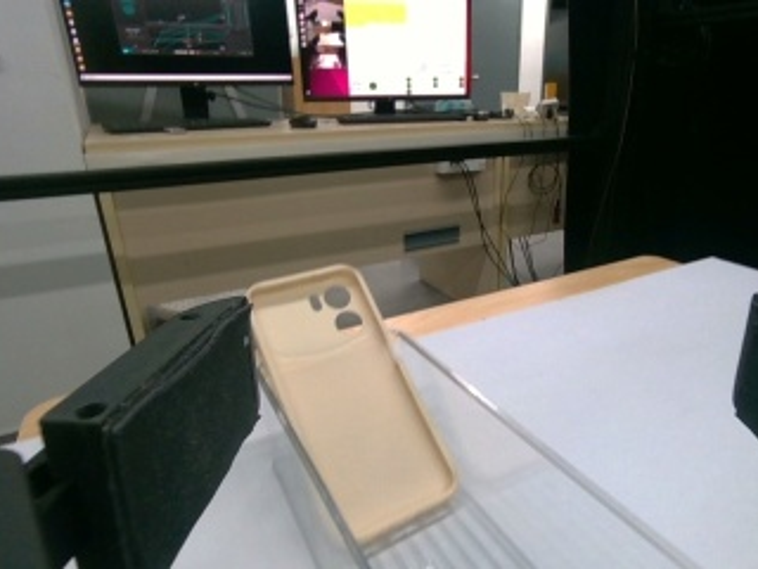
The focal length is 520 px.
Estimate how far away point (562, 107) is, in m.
1.932
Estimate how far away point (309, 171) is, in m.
1.116
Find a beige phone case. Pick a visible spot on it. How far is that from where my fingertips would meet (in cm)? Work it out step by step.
Where the fingertips would meet: at (483, 317), depth ≈ 11.4 cm
Beige phone case: at (335, 375), depth ≈ 32.0 cm
Forward = object depth − fingertip depth = 32.0 − 11.4 = 20.6 cm
Right of the fingertips ≈ -7.5 cm
Down from the fingertips ≈ 5.0 cm
Distance = √(forward² + right² + down²) = √(20.6² + (-7.5)² + 5.0²) = 22.5 cm
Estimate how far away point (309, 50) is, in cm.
169.0
